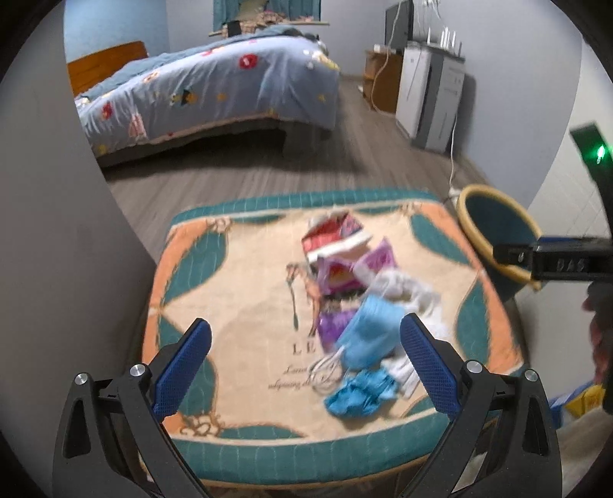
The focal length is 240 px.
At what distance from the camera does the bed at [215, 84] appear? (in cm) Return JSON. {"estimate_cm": 72.9}
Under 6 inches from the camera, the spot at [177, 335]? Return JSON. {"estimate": false}
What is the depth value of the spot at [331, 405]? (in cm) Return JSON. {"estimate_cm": 19.8}
